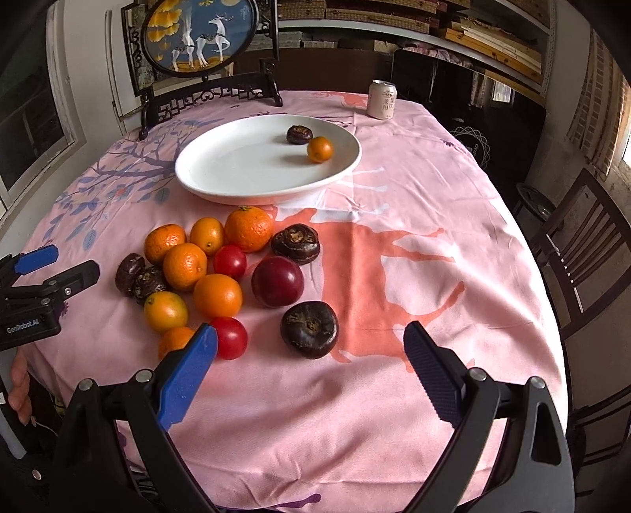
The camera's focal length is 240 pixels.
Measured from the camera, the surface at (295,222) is 247 millimeters away.
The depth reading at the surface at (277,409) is 131 millimeters.
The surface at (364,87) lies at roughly 983 millimeters from the camera.
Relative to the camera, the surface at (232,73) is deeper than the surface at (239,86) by 504 millimeters.
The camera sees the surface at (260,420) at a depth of 124 millimeters.
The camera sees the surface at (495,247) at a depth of 222 millimeters.
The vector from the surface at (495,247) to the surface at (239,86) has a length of 673 millimeters.
